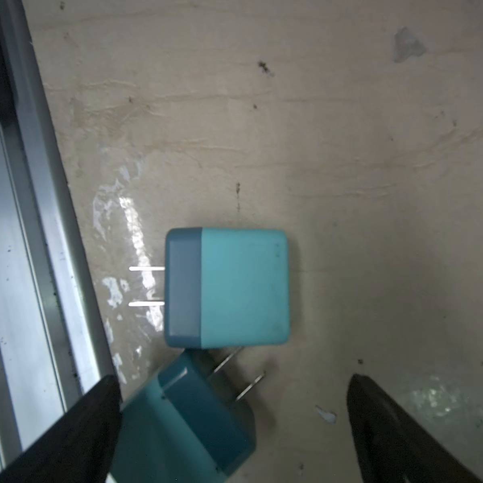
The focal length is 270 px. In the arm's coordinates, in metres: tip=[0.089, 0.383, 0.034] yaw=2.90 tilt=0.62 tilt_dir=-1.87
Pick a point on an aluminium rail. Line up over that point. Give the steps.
Aluminium rail: at (22, 250)
Where the gripper would land: (236, 370)
Gap right in the picture ≈ -0.098 m
Gap up in the picture ≈ 0.048 m
Picture right, in the arm's axes = (cos(yaw), sin(yaw)) = (cos(2.90), sin(2.90)) = (-0.971, 0.239)
Picture up, in the arm's axes = (-sin(yaw), cos(yaw)) = (-0.239, -0.971)
Move = gap right · picture right + gap up · picture up = -0.098 · (-0.971, 0.239) + 0.048 · (-0.239, -0.971) = (0.084, -0.070) m
Target = tip + move = (0.089, 0.383) + (0.084, -0.070) = (0.173, 0.313) m
Length of the move = √(0.084² + (-0.070)²) = 0.109 m
Lined up before moving (within 0.02 m)? 0.109 ≥ 0.02, so no
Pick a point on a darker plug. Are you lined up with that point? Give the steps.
Darker plug: at (190, 418)
Where the gripper would land: (236, 370)
Gap right in the picture ≈ -0.017 m
Gap up in the picture ≈ -0.007 m
Picture right, in the arm's axes = (cos(yaw), sin(yaw)) = (cos(2.90), sin(2.90)) = (-0.971, 0.239)
Picture up, in the arm's axes = (-sin(yaw), cos(yaw)) = (-0.239, -0.971)
Move = gap right · picture right + gap up · picture up = -0.017 · (-0.971, 0.239) + (-0.007) · (-0.239, -0.971) = (0.018, 0.003) m
Target = tip + move = (0.089, 0.383) + (0.018, 0.003) = (0.107, 0.386) m
Length of the move = √(0.018² + 0.003²) = 0.018 m
Lined up (within 0.02 m)? 0.018 < 0.02, so yes
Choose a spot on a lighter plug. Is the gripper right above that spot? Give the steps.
Lighter plug: at (232, 288)
Where the gripper would land: (236, 370)
Gap right in the picture ≈ -0.003 m
Gap up in the picture ≈ 0.033 m
Picture right, in the arm's axes = (cos(yaw), sin(yaw)) = (cos(2.90), sin(2.90)) = (-0.971, 0.239)
Picture up, in the arm's axes = (-sin(yaw), cos(yaw)) = (-0.239, -0.971)
Move = gap right · picture right + gap up · picture up = -0.003 · (-0.971, 0.239) + 0.033 · (-0.239, -0.971) = (-0.005, -0.033) m
Target = tip + move = (0.089, 0.383) + (-0.005, -0.033) = (0.084, 0.350) m
Length of the move = √((-0.005)² + (-0.033)²) = 0.033 m
Lined up (within 0.02 m)? 0.033 ≥ 0.02, so no
